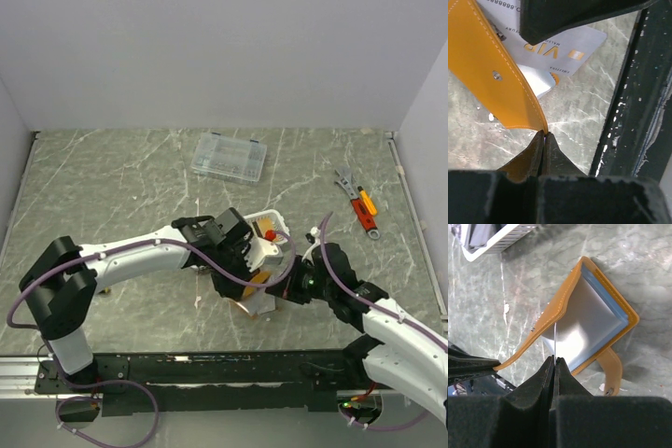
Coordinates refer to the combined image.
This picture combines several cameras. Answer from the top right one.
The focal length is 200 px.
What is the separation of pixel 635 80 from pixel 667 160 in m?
0.144

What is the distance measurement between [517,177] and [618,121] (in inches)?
8.20

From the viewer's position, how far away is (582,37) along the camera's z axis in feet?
0.454

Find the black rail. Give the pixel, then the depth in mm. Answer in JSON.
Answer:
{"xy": [637, 116], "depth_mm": 265}

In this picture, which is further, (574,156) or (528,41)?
(574,156)

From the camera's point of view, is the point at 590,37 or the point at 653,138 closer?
the point at 590,37

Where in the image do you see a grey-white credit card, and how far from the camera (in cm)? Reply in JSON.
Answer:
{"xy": [567, 44], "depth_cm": 14.2}

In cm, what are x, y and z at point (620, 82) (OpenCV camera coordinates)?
(7.2, -3.5, 24.1)

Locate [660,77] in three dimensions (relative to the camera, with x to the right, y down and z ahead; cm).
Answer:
(12.6, -4.3, 25.6)

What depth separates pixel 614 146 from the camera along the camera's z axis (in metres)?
0.268

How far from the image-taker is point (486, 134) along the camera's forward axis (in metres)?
0.208

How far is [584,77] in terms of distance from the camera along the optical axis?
22.4 centimetres

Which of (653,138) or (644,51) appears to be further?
(653,138)

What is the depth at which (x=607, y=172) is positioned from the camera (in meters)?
0.279

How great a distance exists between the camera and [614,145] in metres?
0.268

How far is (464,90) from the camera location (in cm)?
18.8

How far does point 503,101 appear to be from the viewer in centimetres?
16.5

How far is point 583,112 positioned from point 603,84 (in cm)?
3.9

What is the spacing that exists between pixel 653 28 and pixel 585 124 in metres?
0.135
